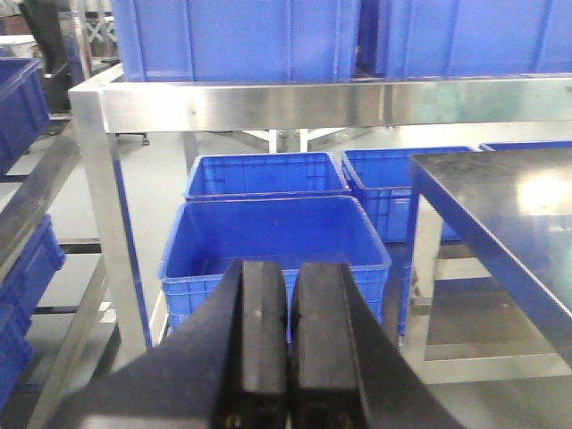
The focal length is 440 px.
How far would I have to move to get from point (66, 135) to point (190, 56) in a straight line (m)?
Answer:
Approx. 0.639 m.
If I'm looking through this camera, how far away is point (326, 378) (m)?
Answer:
Approx. 0.074 m.
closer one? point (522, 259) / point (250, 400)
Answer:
Point (250, 400).
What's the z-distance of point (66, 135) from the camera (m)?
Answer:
Approx. 1.111 m.
